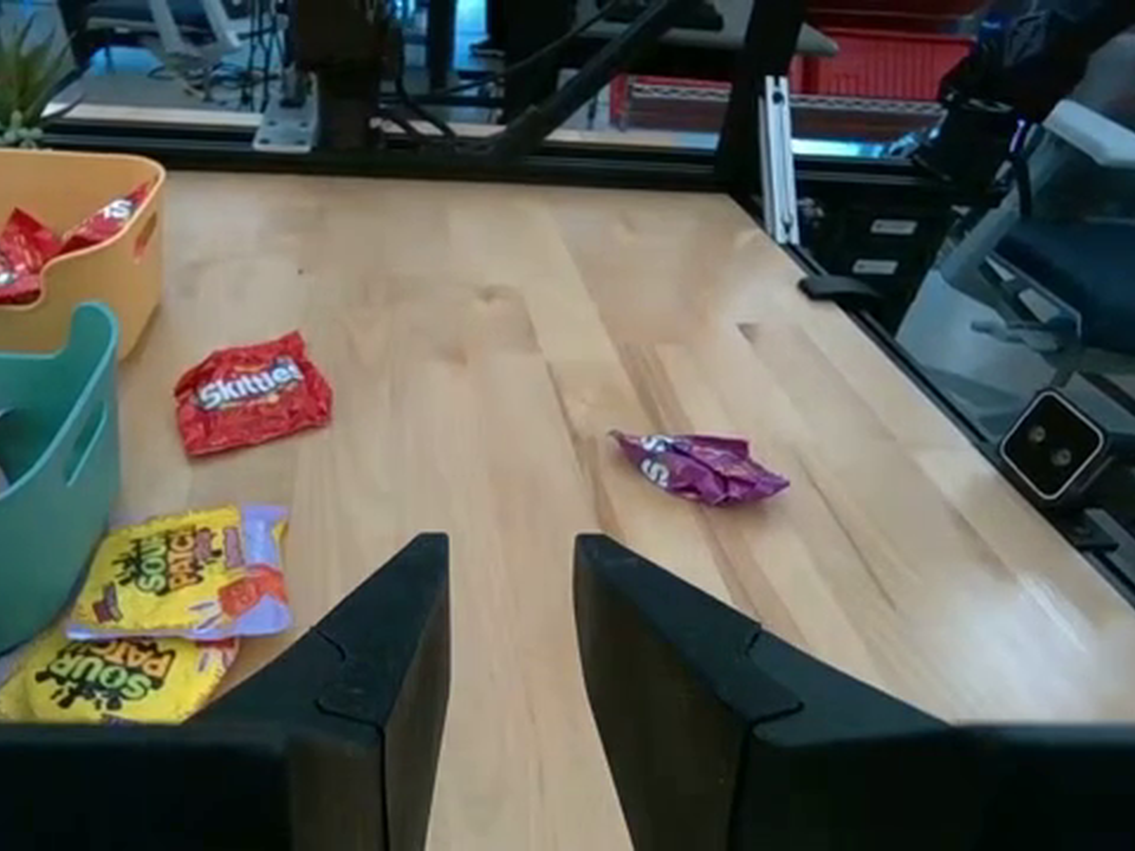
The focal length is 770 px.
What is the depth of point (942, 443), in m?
0.429
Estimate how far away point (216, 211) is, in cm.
60.2
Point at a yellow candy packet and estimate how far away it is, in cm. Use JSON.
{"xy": [183, 575], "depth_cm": 29.5}
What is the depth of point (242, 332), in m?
0.463
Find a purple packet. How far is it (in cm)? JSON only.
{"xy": [698, 464], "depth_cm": 37.2}
